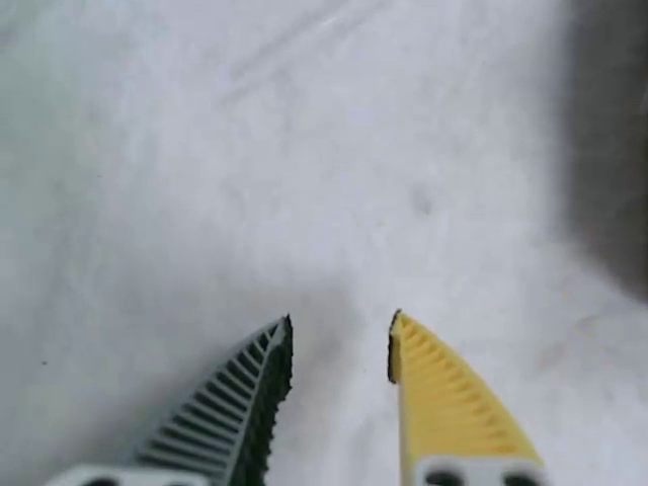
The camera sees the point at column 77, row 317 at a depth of 6.1 inches.
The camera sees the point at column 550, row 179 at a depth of 6.5 inches.
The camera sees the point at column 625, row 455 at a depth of 6.0 inches.
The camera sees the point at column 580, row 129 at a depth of 6.6 inches.
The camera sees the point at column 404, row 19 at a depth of 6.8 inches.
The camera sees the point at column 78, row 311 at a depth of 6.1 inches.
